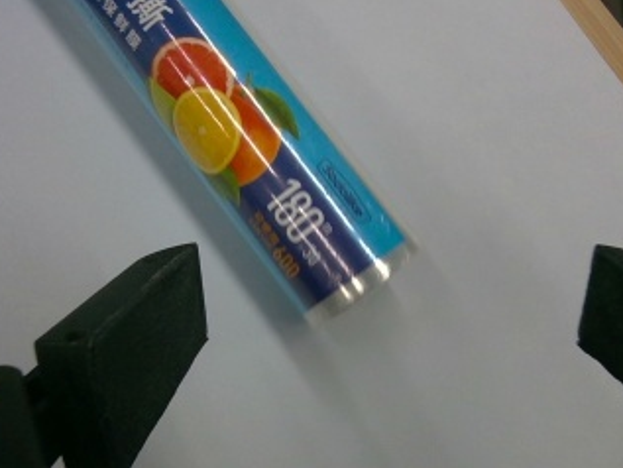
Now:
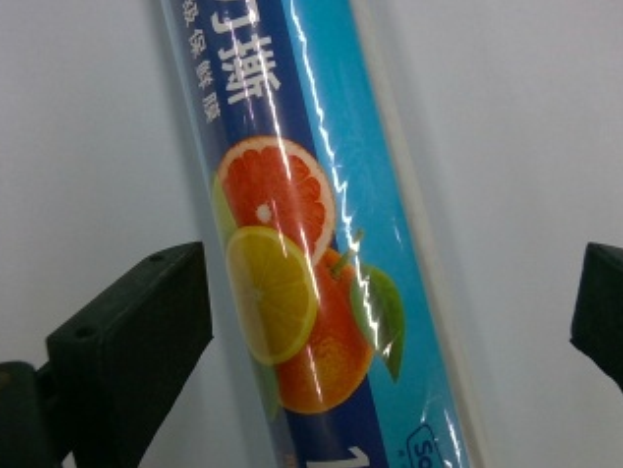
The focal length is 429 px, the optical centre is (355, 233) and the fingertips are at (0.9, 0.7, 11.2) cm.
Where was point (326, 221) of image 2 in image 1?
[227, 71]
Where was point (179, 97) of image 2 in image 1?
[98, 56]
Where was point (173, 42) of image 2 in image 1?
[87, 16]
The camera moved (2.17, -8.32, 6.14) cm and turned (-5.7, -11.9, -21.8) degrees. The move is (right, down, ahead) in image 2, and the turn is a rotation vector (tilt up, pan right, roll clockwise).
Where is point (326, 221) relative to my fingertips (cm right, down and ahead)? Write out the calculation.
In image 1: (227, 71)
Lens distortion: small
Without the rotation = (227, 71) rotated by (5.7, 11.9, 21.8) degrees = (392, 5)
Parallax in y = 5 − 221 = -216 px
Pixels from centre = 5 − 233 = -228 px
Depth = (focal length × move down − pixels from centre × move ahead) ÷ parallax = (429 × (-8.32) − (-228) × 6.14) ÷ (-216) = (-3569.28 − (-1399.92)) ÷ (-216) = -2169.36 ÷ (-216) = 10.0 cm
Right of the camera = (x − centre x) × depth ÷ focal length = (326 − 355) × 10.0 ÷ 429 = -0.7 cm
Down from the camera = (y − centre y) × depth ÷ focal length = (221 − 233) × 10.0 ÷ 429 = -0.3 cm
Offset = (right, down, depth) − fingertips = (-0.7, -0.3, 10.0) − (0.9, 0.7, 11.2) = (-1.6, -1.0, -1.2) cm
Is that point where the fingertips would close? maybe
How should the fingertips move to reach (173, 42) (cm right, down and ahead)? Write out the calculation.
In image 1: (87, 16)
Lens distortion: small
Without the rotation = (87, 16) rotated by (5.7, 11.9, 21.8) degrees = (285, -87)
Parallax in y = -87 − 42 = -129 px
Pixels from centre = -87 − 233 = -320 px
Depth = (focal length × move down − pixels from centre × move ahead) ÷ parallax = (429 × (-8.32) − (-320) × 6.14) ÷ (-129) = (-3569.28 − (-1964.8)) ÷ (-129) = -1604.48 ÷ (-129) = 12.4 cm
Right of the camera = (x − centre x) × depth ÷ focal length = (173 − 355) × 12.4 ÷ 429 = -5.3 cm
Down from the camera = (y − centre y) × depth ÷ focal length = (42 − 233) × 12.4 ÷ 429 = -5.5 cm
Offset = (right, down, depth) − fingertips = (-5.3, -5.5, 12.4) − (0.9, 0.7, 11.2) = (-6.2, -6.2, 1.2) cm
Is that point where the fingertips would close? no
